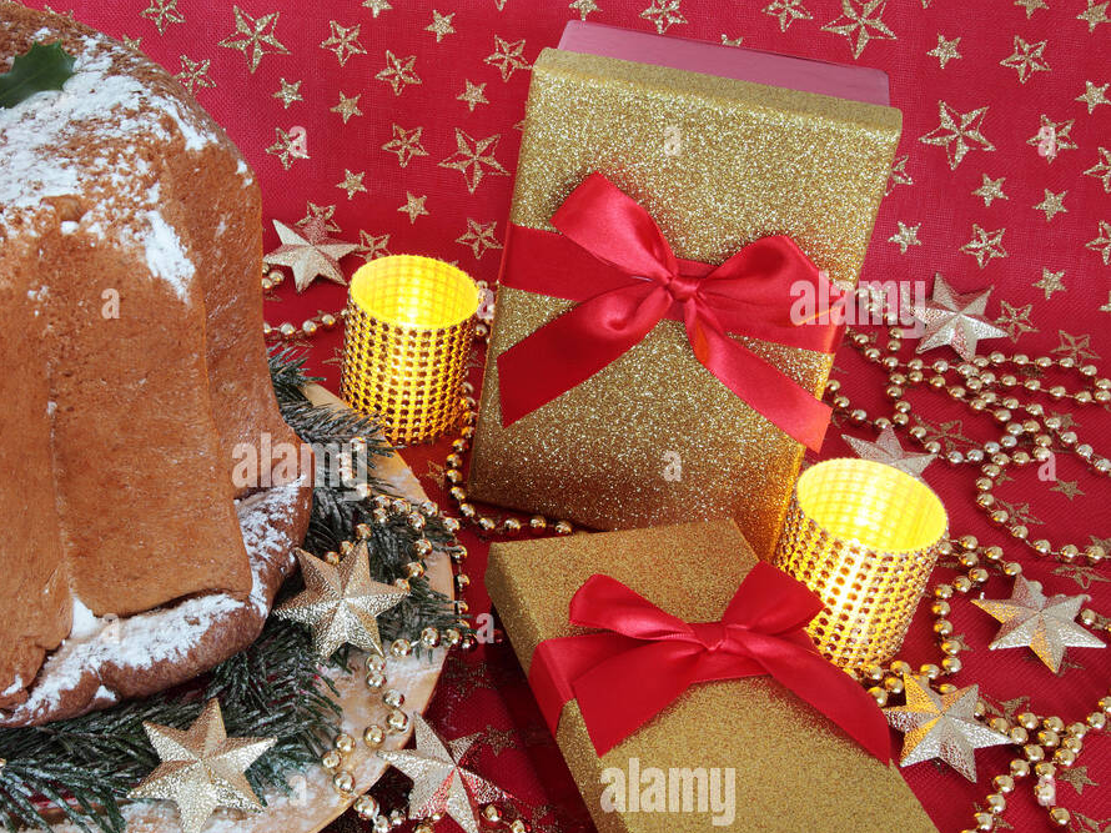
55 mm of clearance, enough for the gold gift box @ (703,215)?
No
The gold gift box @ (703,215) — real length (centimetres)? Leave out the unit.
16.4
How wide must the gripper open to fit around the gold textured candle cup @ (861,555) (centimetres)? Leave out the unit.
5.5
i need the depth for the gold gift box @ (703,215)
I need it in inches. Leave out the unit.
26.9
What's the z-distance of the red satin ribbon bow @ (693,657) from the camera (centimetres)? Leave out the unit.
65.3
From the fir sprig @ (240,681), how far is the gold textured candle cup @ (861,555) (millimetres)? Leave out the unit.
209
